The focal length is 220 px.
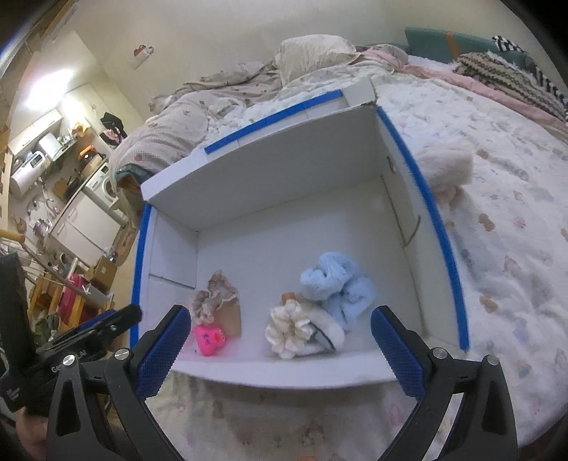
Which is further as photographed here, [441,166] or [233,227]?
[233,227]

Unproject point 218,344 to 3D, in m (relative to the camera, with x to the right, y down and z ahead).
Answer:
(-0.087, 0.134, 0.267)

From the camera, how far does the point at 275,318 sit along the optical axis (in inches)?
8.29

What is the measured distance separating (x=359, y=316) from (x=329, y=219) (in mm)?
131

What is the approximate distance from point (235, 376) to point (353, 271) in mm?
151

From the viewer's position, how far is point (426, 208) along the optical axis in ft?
0.421

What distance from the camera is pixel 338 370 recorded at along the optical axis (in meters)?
0.147

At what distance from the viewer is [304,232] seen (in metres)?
0.294

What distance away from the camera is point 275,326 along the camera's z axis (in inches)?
8.37

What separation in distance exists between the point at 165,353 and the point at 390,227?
0.847ft

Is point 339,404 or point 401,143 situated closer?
point 401,143

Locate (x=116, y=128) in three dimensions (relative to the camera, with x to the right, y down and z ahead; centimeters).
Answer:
(-244.0, -172.7, 215.5)

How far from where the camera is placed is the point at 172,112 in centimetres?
75.0

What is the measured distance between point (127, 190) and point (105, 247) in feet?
7.304

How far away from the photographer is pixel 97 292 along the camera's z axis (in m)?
1.331

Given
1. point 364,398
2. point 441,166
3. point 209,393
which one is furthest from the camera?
point 209,393

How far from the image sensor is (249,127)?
427 millimetres

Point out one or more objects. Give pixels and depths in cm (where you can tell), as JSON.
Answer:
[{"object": "white box", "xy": [270, 177], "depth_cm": 27.1}, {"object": "card", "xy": [230, 320], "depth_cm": 27.9}, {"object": "pink plush toy", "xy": [209, 339], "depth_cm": 26.1}, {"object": "patterned white cover", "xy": [515, 248]}, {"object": "cream scrunchie", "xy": [289, 330], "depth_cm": 20.7}]
